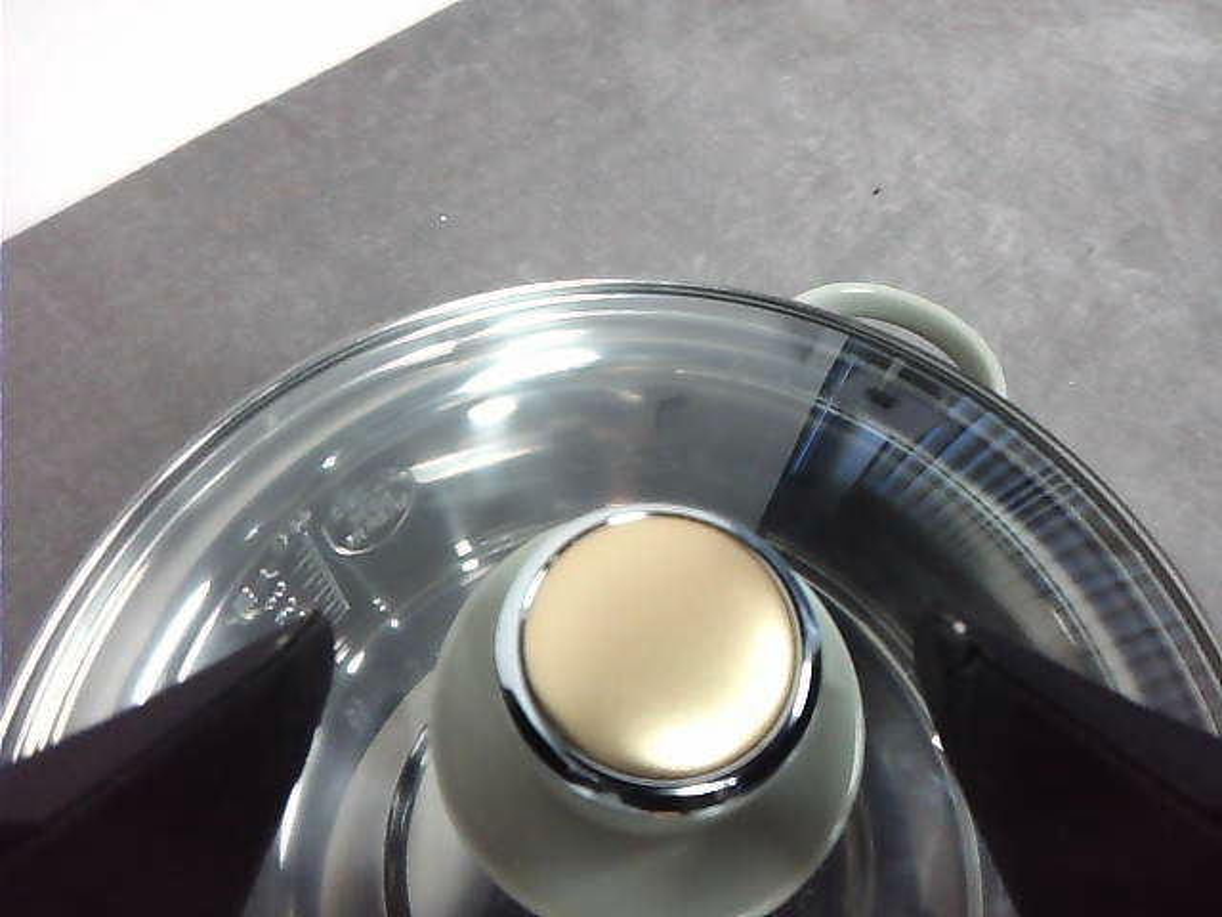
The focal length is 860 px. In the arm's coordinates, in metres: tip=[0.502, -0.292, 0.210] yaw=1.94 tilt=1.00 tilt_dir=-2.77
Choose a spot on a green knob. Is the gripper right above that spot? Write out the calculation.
Green knob: pixel (650, 713)
Spot straight below the gripper: (624, 635)
Gap right in the image ~ 0.003 m
Gap up in the image ~ -0.013 m
Image right, in the arm's axes = (cos(yaw), sin(yaw)) = (cos(1.94), sin(1.94)) = (-0.361, 0.933)
Image up, in the arm's axes = (-sin(yaw), cos(yaw)) = (-0.933, -0.361)
Move = gap right * image right + gap up * image up = 0.003 * (-0.361, 0.933) + (-0.013) * (-0.933, -0.361) = (0.011, 0.007) m
Target = tip + move = (0.502, -0.292) + (0.011, 0.007) = (0.513, -0.285) m
Length of the move = sqrt(0.011**2 + 0.007**2) = 0.013 m
Lined up (within 0.02 m)? 0.013 < 0.02, so yes
